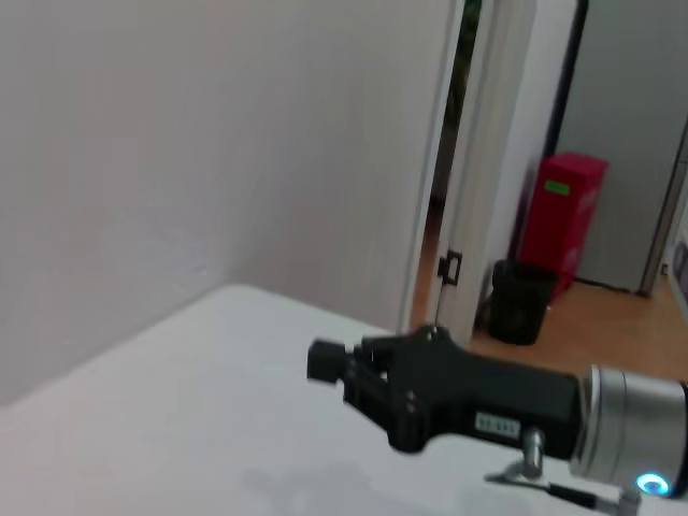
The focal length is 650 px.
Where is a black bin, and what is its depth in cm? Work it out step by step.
Position in the image: (524, 287)
Endpoints: (503, 341), (529, 264)
Apparent size = sqrt((529 - 503)**2 + (341 - 264)**2) = 81 px
Actual size ~ 29.5 cm
Distance from the camera = focal length * actual size / apparent size = 650 * 29.5 / 81 = 236.7 cm
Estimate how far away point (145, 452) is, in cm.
46.2
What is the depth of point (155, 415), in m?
0.500
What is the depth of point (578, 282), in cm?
284.1
